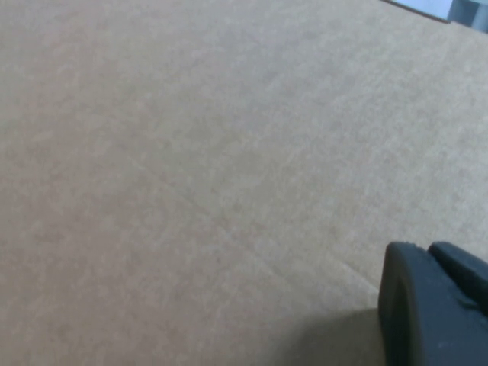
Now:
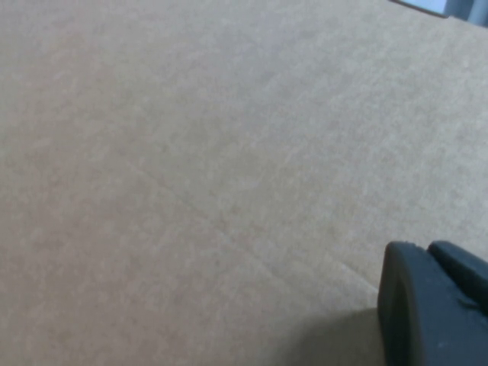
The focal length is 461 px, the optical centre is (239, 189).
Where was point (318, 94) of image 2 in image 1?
[321, 95]
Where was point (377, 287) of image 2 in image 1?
[377, 287]
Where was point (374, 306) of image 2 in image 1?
[375, 306]
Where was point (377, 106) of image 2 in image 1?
[380, 108]
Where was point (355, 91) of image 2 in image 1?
[358, 93]
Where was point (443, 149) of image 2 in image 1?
[445, 153]
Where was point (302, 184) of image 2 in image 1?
[304, 183]
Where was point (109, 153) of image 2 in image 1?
[111, 148]
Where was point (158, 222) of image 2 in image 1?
[160, 218]
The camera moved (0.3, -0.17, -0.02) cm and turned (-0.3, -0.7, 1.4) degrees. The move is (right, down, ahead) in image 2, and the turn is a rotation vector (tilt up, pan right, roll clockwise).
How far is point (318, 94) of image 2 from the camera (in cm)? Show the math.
Same point in image 1: (321, 95)
Lens distortion: small
With the camera's turn undone = (321, 95) rotated by (0.3, 0.7, -1.4) degrees = (325, 90)
Parallax in x = 325 − 318 = 7 px, too small to triangulate
Estimated depth ≈ 20.6 cm
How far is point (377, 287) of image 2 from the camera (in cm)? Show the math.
Same point in image 1: (377, 287)
Lens distortion: small
With the camera's turn undone = (377, 287) rotated by (0.3, 0.7, -1.4) degrees = (385, 281)
Parallax in x = 385 − 377 = 8 px, too small to triangulate
Estimated depth ≈ 14.9 cm
